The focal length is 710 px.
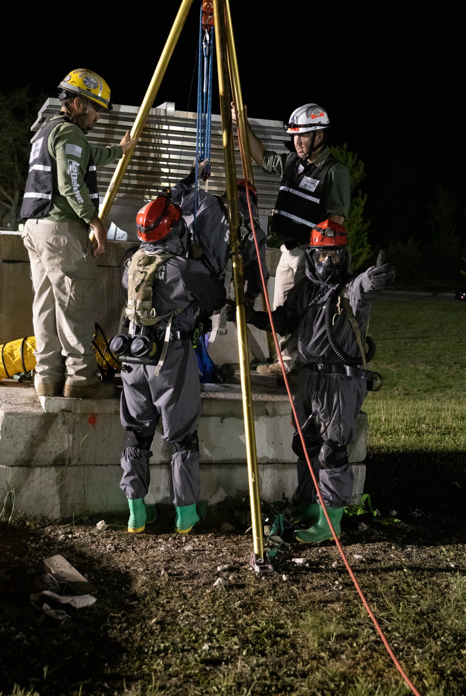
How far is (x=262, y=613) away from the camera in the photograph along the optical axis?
3.95 m

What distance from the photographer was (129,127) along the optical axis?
6.40m

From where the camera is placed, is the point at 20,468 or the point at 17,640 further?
the point at 20,468

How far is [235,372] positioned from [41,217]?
2592 mm

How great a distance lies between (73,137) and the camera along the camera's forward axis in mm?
4875

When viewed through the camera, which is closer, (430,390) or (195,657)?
(195,657)

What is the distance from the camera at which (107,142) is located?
6.42 meters

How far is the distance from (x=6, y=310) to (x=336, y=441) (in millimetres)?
3292

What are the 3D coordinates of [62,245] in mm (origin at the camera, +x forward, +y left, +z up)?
(4996, 1194, 718)

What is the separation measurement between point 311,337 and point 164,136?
2617mm

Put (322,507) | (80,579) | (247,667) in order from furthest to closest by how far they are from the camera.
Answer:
1. (322,507)
2. (80,579)
3. (247,667)

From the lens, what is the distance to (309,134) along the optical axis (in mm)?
5726

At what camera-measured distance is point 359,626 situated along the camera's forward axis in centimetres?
383

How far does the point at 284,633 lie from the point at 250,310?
227 centimetres

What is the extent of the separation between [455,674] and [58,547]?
261cm

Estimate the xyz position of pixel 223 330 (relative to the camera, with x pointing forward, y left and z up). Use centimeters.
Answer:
(502, 7, 12)

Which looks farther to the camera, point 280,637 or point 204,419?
point 204,419

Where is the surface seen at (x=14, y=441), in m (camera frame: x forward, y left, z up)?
(5.05, 1.54, -0.66)

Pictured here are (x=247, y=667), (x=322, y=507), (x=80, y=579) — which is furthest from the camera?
(x=322, y=507)

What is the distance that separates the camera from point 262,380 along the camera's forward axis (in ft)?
20.5

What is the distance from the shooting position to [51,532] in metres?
5.00

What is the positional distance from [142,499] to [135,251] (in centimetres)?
174

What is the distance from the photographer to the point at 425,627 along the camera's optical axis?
3.84 meters
